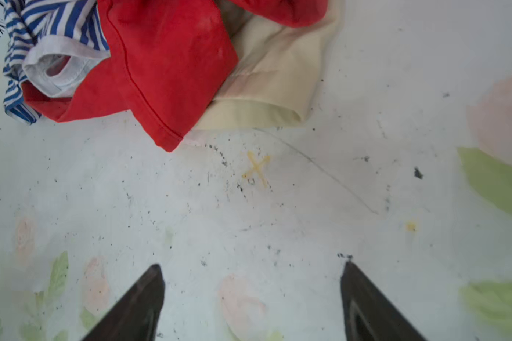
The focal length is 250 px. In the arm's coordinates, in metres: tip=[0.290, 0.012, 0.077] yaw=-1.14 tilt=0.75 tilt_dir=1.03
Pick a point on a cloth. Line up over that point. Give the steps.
Cloth: pixel (272, 74)
Where the gripper would land: (301, 234)
Gap right in the picture: about -0.008 m
Gap up in the picture: about 0.091 m
Picture right, in the arm's axes = (cos(yaw), sin(yaw)) = (cos(-1.14), sin(-1.14)) = (0.418, -0.909)
Picture up, in the arm's axes = (-sin(yaw), cos(yaw)) = (0.909, 0.418)
Move = gap right * picture right + gap up * picture up = -0.008 * (0.418, -0.909) + 0.091 * (0.909, 0.418) = (0.079, 0.045) m
Target = tip + move = (0.290, 0.012) + (0.079, 0.045) = (0.369, 0.057) m
Length of the move = sqrt(0.079^2 + 0.045^2) = 0.091 m
Already lined up (within 0.02 m)? 0.091 >= 0.02, so no
